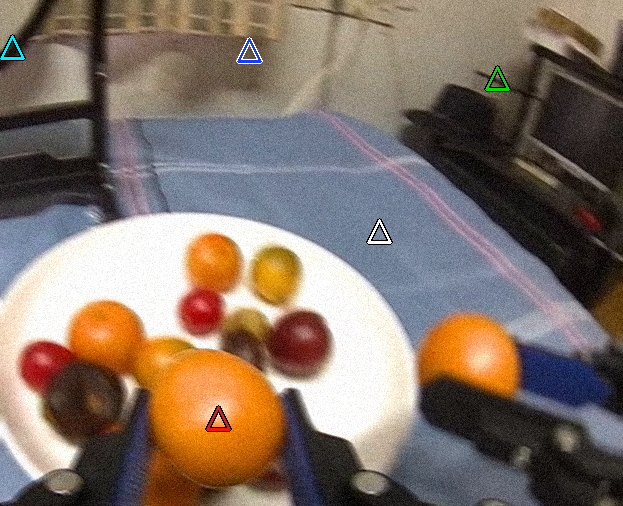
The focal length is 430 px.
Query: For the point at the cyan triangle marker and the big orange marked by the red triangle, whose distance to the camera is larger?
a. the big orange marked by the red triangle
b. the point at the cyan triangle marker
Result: b
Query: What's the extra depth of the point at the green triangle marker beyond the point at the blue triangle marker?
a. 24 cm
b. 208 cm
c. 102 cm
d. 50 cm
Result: a
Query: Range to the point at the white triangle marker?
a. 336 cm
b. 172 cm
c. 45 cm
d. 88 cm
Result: c
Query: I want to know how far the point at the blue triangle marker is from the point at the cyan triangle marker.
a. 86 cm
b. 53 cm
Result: a
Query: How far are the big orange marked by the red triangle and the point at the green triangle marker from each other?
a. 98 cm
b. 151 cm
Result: b
